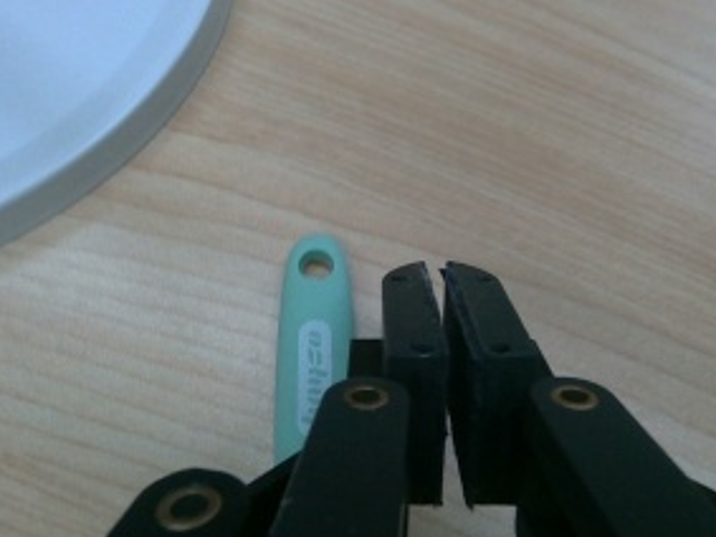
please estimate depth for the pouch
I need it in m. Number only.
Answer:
Not visible
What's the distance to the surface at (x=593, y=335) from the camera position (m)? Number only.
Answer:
0.128
